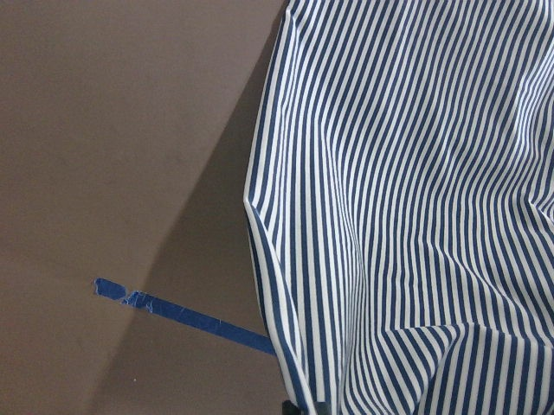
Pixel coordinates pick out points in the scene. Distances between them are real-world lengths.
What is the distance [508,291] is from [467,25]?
20.7 cm

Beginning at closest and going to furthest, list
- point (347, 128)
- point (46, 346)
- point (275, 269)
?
point (275, 269)
point (46, 346)
point (347, 128)

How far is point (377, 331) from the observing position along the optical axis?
28.4cm

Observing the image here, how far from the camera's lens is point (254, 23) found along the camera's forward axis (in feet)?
0.870

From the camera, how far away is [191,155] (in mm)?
256

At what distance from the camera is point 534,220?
0.322 metres

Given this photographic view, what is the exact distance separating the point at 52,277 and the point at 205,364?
0.109 meters

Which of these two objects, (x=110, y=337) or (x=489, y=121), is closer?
(x=110, y=337)

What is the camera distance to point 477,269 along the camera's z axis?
1.005 ft

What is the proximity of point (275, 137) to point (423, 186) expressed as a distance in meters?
0.134

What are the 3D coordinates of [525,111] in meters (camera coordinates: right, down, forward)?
(0.199, -0.079, 0.323)

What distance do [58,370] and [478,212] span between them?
1.039 ft

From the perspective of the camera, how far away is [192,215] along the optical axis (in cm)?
25.8

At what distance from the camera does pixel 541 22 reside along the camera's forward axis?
319 mm

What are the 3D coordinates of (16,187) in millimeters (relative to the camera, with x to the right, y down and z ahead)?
(-153, -13, 235)

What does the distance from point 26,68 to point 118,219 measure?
102 mm

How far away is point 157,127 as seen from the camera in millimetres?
251

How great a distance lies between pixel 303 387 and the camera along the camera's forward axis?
0.155 metres

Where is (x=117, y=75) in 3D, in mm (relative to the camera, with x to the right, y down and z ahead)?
(-98, -82, 245)

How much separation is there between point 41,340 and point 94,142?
12.3cm

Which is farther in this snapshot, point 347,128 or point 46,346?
point 347,128

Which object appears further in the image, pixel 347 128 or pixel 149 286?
pixel 347 128

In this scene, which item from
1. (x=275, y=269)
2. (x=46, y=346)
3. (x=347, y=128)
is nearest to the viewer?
(x=275, y=269)
